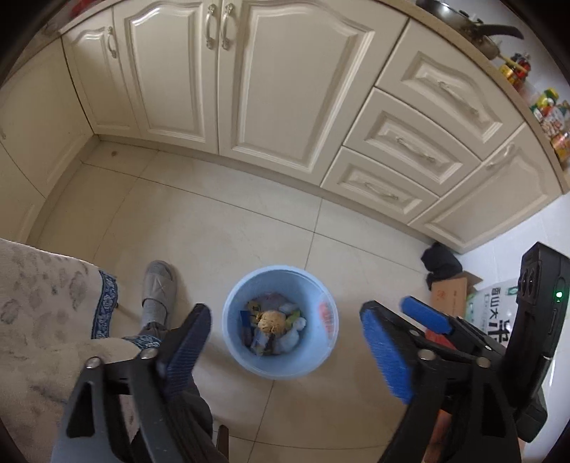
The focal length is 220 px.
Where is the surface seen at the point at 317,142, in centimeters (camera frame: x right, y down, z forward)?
(8.6, -27.9, 56.6)

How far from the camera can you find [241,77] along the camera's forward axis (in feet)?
1.359

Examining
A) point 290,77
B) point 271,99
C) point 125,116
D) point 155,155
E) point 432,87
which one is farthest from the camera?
point 155,155

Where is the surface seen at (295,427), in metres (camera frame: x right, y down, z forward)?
(0.030, 0.572, 0.526)

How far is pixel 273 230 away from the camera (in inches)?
29.29

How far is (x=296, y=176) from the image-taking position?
0.713m

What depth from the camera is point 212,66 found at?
38.7 cm

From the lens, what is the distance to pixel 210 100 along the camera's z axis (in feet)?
1.611

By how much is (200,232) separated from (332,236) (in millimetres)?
454

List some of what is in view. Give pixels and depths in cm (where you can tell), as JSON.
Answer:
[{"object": "blue bin", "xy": [235, 342]}, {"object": "patterned cloth", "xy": [43, 306]}, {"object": "cream cabinets", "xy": [271, 89], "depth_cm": 43.8}, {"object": "cardboard box", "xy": [449, 292], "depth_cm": 70.9}, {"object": "grey slipper", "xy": [157, 285], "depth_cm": 56.0}]

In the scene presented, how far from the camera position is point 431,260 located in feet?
2.732

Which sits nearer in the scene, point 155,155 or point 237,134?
point 237,134

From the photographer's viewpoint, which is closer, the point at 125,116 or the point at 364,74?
the point at 364,74

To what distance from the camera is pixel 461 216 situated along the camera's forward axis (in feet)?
1.971

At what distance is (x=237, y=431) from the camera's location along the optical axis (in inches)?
19.27

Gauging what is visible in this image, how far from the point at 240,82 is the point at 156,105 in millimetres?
316

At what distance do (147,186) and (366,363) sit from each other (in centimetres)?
100.9

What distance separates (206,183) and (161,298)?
436mm
